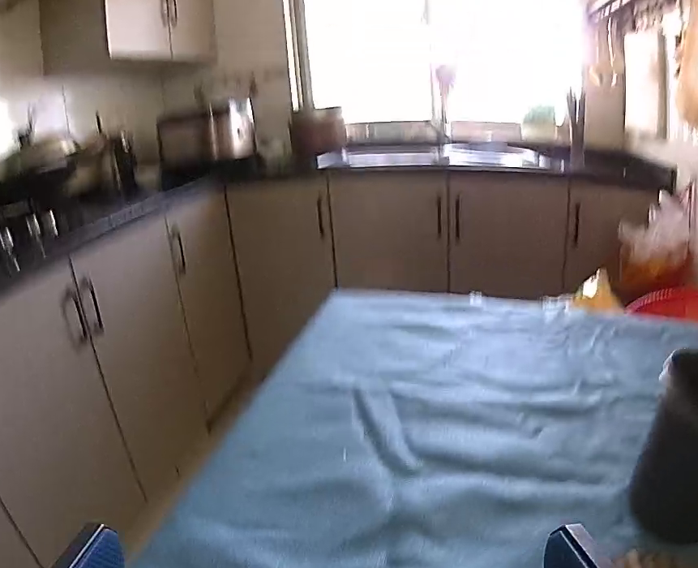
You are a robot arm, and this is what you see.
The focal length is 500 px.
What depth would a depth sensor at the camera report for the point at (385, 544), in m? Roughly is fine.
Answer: 0.3
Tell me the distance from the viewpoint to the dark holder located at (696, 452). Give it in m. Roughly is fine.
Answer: 0.2
